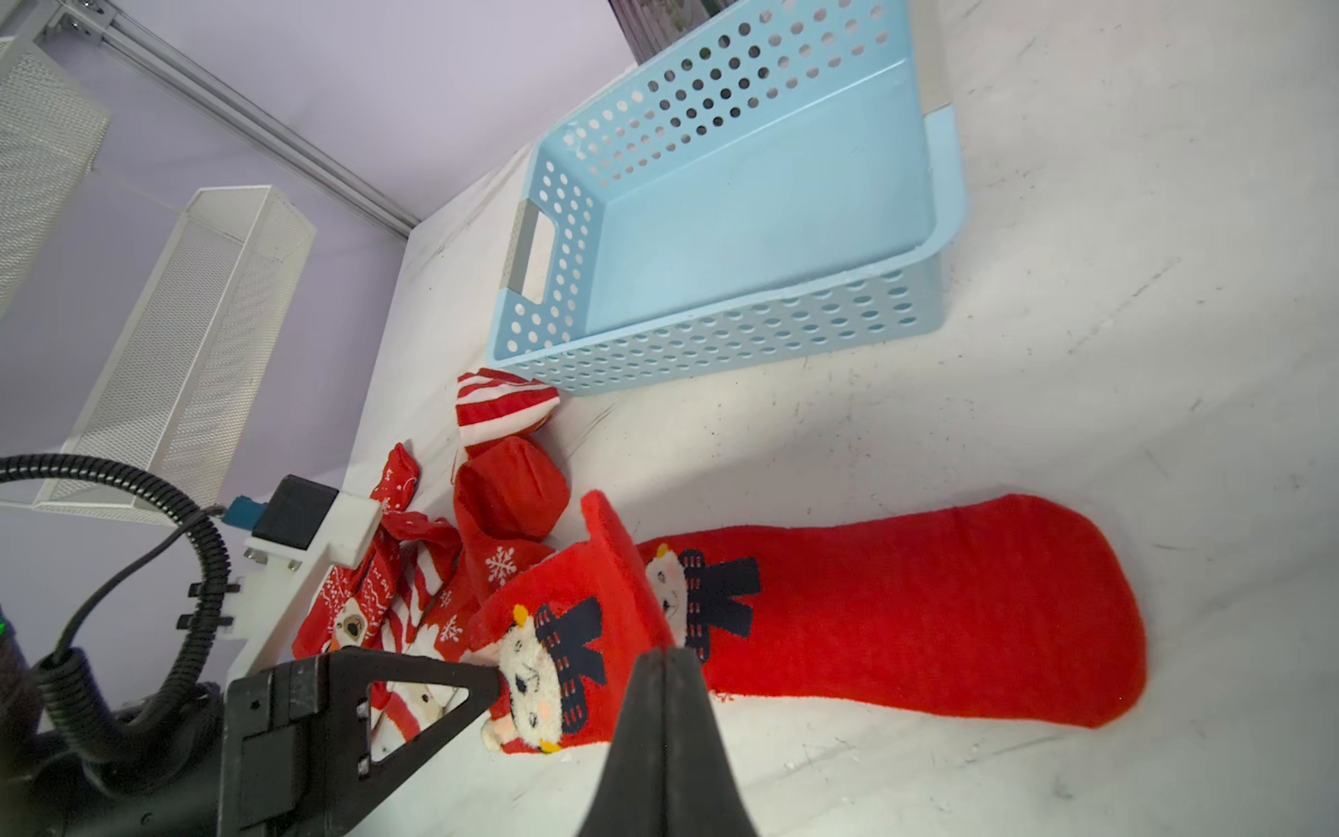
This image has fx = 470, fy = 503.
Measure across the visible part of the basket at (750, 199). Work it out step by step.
True size ≈ 22.1 cm
Opposite edges: (685, 38), (745, 364)
Size in the image = √((745 - 685)² + (364 - 38)²) = 331 px
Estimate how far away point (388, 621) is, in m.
0.45
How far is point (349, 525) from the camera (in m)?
0.25
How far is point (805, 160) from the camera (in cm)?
33.7
